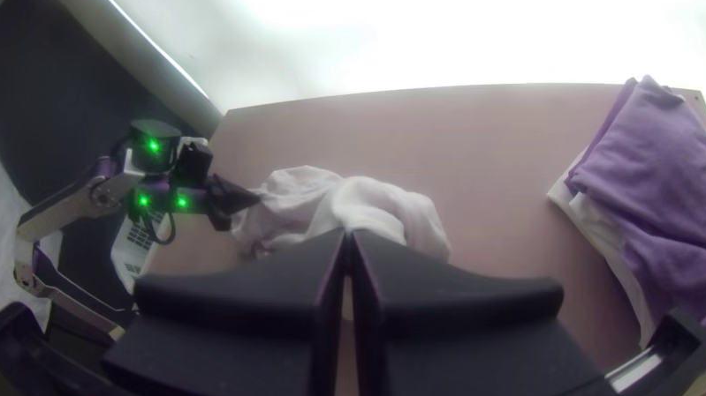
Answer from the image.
**Question:** I'm wondering how far the spot at (183,362) is from the spot at (548,210). Use m.
**Answer:** 0.400

**Question:** How far does the spot at (452,259) lie from the point of view of this shot (m)?
**Answer:** 0.369

**Question:** How far is the spot at (199,101) to the spot at (594,139) (m)?
**Answer:** 1.462

**Question:** How do the spot at (548,210) and the spot at (199,101) compare, which is closer to the camera?
**Answer:** spot at (548,210)

**Question:** I need to know: is the spot at (594,57) over 0.9 m from the camera? (yes/no)
**Answer:** no

